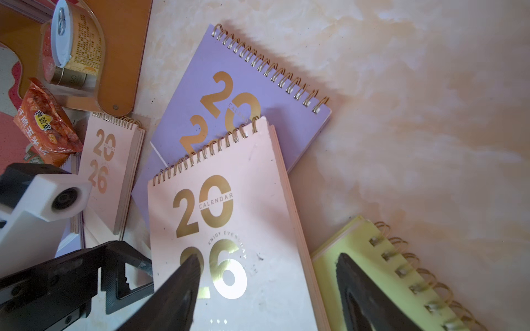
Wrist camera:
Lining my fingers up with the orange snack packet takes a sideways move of 0.366 m left.
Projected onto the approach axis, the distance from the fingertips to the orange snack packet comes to 0.244 m.
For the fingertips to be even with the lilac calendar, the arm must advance 0.113 m.
